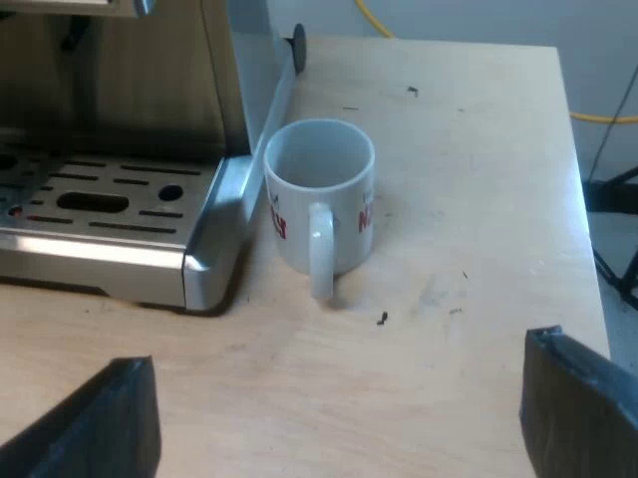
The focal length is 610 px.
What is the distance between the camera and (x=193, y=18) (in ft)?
1.399

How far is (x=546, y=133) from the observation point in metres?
0.599

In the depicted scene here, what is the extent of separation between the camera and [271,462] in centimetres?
38.9

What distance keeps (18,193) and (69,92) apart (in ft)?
0.291

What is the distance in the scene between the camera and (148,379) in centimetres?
10.6

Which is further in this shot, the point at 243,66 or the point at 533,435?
the point at 243,66

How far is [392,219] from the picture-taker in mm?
527

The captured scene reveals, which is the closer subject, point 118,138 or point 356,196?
point 356,196

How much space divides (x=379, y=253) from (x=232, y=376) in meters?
0.157

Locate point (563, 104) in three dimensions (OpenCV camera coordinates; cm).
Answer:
(24.2, -15.0, 63.0)

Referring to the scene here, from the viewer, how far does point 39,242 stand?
1.461 ft

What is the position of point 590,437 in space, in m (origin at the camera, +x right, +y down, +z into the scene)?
(0.036, 0.026, 0.085)

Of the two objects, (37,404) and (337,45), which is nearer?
(37,404)

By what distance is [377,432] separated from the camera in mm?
401

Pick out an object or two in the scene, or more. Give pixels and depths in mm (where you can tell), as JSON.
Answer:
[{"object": "mug", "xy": [319, 204], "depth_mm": 424}, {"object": "drip tray", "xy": [110, 214], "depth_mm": 458}, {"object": "yellow cable", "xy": [598, 118]}]

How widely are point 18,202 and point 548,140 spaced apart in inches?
18.53

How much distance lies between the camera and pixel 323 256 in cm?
41.3

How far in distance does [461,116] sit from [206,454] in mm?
411
